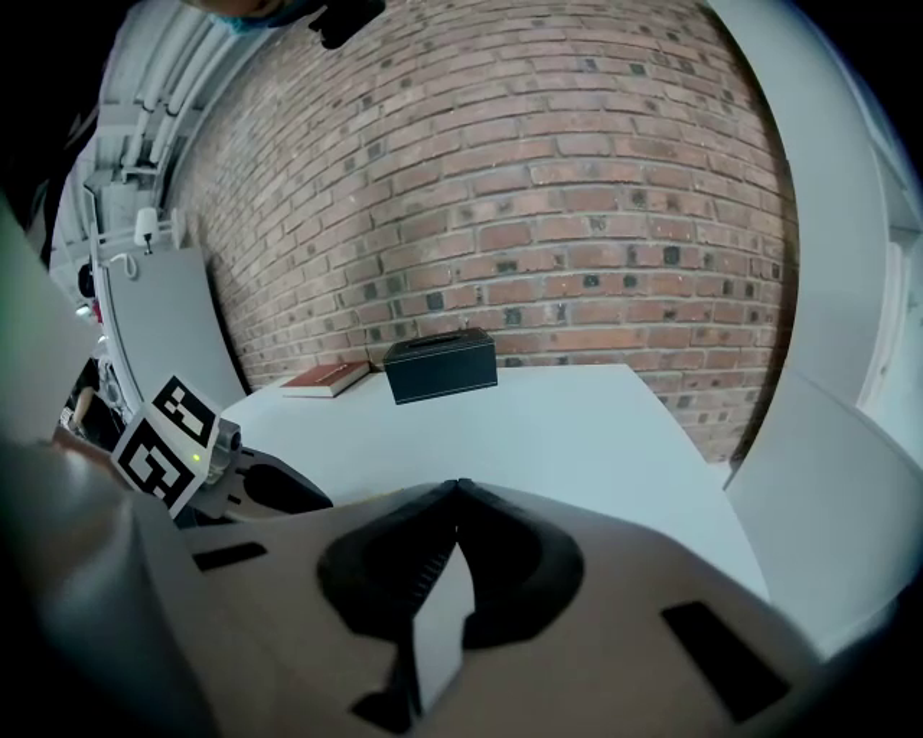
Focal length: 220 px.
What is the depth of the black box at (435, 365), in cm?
39.2
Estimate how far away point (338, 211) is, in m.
0.448
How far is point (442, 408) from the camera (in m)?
0.373
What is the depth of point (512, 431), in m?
0.287
